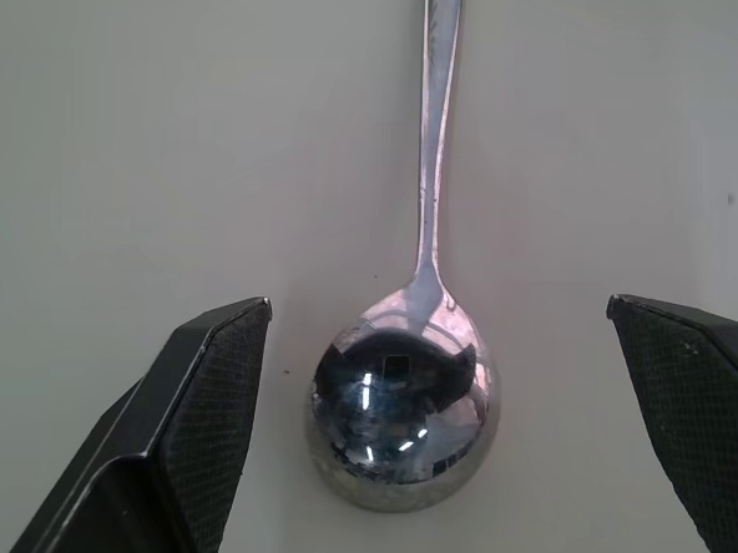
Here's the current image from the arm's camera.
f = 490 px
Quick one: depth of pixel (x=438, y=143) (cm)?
about 13.8 cm

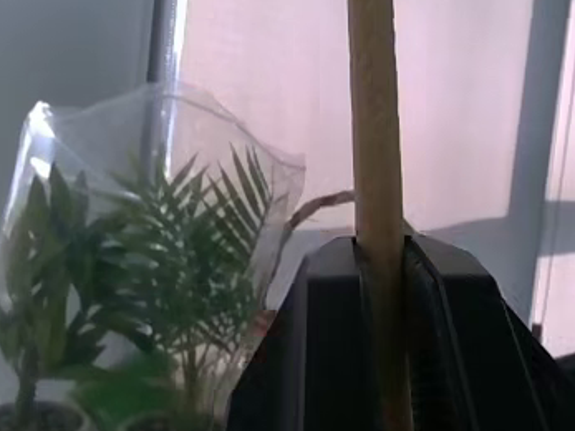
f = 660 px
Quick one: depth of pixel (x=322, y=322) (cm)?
about 6.9 cm

